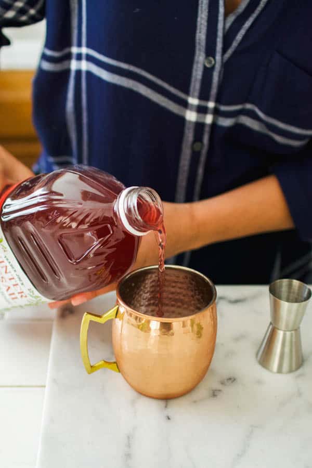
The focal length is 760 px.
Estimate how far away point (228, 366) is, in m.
0.688
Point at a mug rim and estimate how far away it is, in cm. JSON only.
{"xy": [161, 317], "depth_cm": 60.1}
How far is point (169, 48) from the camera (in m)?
0.816
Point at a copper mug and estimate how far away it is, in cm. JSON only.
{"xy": [160, 337], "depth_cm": 60.4}
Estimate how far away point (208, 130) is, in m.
0.854
